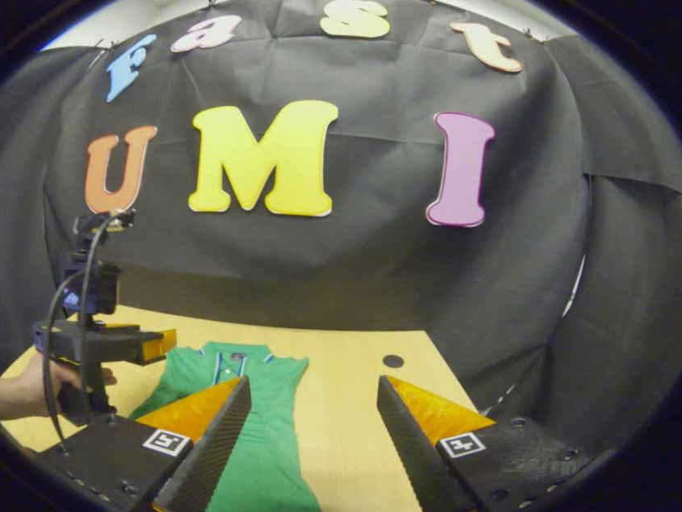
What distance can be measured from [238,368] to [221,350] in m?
0.089

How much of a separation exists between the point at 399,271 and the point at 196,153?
0.602m

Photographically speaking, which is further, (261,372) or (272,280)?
(272,280)

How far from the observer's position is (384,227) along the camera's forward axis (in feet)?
1.897

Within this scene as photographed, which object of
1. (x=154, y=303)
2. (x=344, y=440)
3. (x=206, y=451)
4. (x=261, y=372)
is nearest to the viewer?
(x=206, y=451)

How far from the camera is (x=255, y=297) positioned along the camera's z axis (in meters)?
0.630

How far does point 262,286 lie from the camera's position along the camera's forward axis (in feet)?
2.012

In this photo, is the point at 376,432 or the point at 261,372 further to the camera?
the point at 261,372

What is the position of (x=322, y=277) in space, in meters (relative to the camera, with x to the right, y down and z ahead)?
(-0.044, 0.059, 0.617)

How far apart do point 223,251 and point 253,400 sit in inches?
15.14

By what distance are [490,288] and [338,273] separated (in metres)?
0.430

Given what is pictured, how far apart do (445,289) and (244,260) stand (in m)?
0.526

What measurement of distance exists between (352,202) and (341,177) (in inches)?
2.69

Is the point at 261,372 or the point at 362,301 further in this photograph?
the point at 362,301

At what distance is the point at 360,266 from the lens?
611mm

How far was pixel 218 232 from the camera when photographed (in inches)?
22.12

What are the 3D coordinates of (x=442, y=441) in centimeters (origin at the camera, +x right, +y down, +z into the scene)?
(3.9, 7.4, 6.5)

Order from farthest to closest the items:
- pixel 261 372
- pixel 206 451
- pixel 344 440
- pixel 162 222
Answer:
pixel 162 222 > pixel 261 372 > pixel 344 440 > pixel 206 451

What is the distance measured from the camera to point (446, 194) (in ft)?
1.812

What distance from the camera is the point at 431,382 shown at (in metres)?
0.505

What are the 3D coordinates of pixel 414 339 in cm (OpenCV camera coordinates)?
(21.3, 26.4, 68.7)

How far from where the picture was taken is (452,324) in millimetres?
685

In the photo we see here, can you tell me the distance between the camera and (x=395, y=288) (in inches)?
25.53
